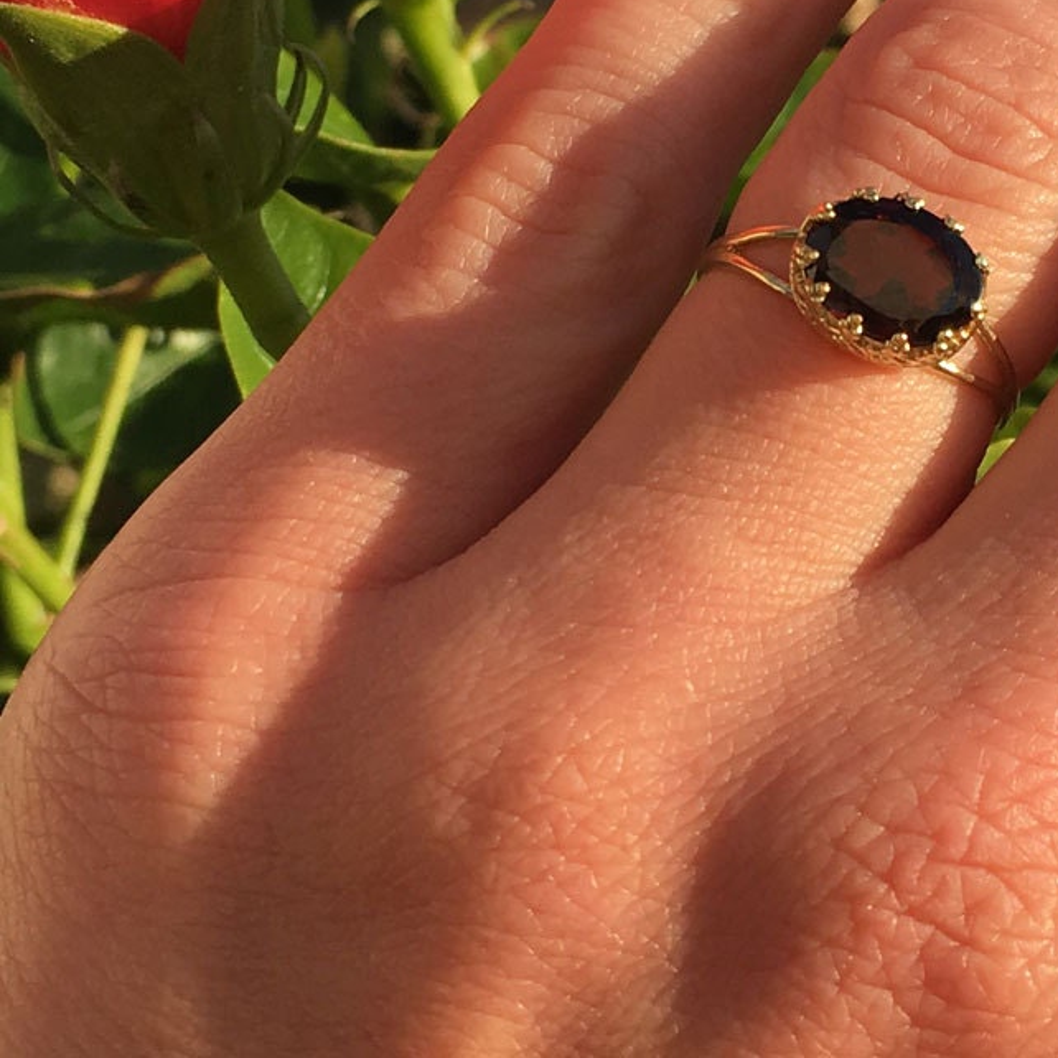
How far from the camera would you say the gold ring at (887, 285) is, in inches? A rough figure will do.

The depth is 6 in.

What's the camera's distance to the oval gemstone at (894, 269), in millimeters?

160 mm.

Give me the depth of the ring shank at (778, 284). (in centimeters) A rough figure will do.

16 cm or so.

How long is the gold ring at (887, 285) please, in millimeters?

17 mm or so.

